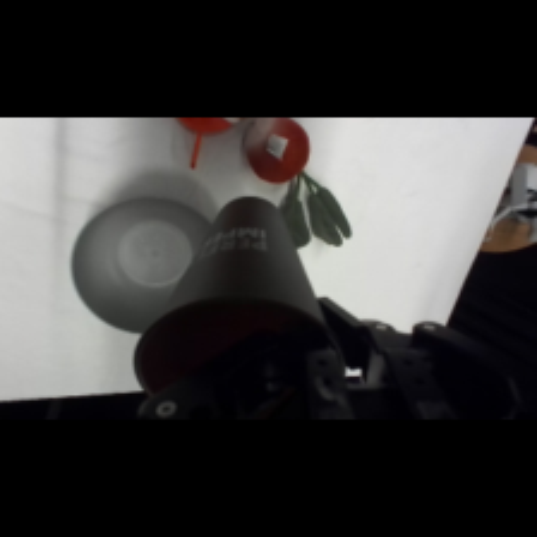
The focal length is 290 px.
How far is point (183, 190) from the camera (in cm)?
38.3
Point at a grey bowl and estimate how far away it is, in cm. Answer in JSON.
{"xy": [130, 262], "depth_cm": 38.8}
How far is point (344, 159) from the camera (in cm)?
43.6
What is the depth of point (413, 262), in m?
0.556
